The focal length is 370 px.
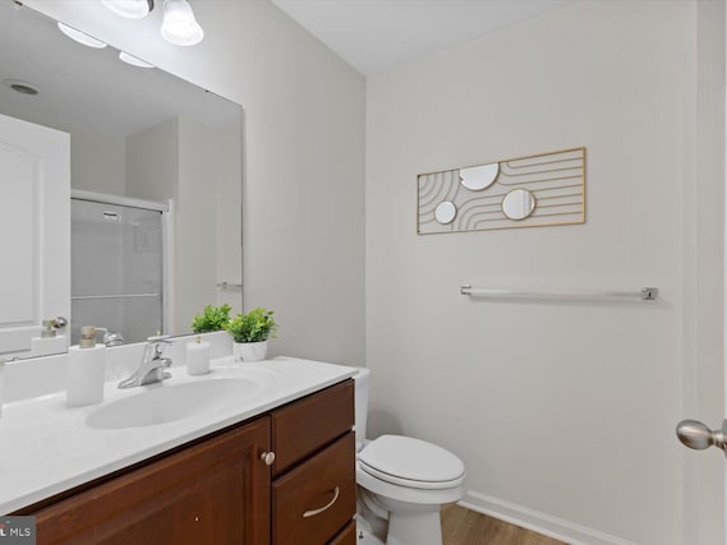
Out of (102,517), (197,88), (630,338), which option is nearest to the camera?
(102,517)

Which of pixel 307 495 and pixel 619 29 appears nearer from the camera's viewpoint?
pixel 307 495

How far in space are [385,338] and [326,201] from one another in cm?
88

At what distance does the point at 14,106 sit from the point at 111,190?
0.94 feet

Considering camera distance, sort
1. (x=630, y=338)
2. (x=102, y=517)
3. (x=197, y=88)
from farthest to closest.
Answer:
(x=630, y=338)
(x=197, y=88)
(x=102, y=517)

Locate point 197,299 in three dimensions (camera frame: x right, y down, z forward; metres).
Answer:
(-0.62, 0.10, 1.36)

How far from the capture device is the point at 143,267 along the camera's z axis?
1.21m

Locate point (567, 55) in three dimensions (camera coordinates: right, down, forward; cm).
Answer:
(93, -99, 170)

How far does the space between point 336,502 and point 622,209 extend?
5.25 feet

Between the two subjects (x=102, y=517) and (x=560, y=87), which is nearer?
(x=102, y=517)

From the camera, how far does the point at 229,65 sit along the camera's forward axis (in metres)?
1.45

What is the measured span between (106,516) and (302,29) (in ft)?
6.56

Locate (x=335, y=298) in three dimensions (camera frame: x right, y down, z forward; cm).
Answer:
(-16, 14, 201)

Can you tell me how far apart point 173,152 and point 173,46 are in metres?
0.35

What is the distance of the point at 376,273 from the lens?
2.25 meters

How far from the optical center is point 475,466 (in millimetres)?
1921

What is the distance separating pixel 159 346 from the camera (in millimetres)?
1116

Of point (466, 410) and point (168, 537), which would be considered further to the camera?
point (466, 410)

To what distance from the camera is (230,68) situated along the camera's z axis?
1.45 m

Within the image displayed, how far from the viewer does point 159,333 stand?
1224mm

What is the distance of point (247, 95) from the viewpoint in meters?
1.52

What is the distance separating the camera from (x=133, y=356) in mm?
1136

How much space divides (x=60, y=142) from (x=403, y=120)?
5.38 ft
